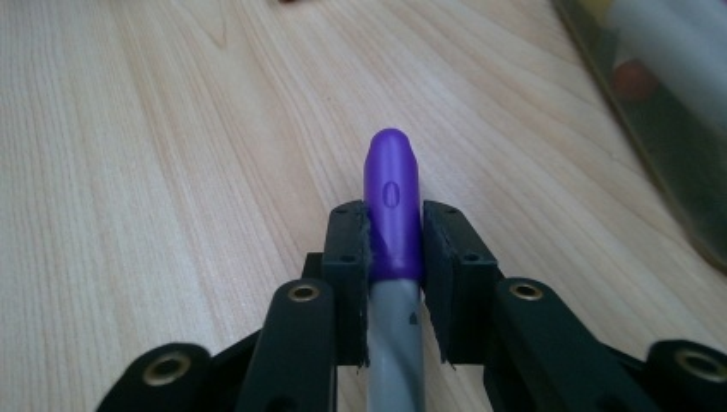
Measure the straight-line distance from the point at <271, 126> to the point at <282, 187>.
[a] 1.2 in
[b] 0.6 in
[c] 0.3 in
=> a
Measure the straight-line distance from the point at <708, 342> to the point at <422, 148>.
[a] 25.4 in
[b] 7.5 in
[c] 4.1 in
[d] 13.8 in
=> c
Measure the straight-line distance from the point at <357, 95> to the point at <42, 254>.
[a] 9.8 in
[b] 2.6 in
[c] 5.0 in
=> c
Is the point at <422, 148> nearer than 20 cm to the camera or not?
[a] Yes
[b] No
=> a
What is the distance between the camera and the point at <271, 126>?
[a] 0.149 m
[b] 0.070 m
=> a
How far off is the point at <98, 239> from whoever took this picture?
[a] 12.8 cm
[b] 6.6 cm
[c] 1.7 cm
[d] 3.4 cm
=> a
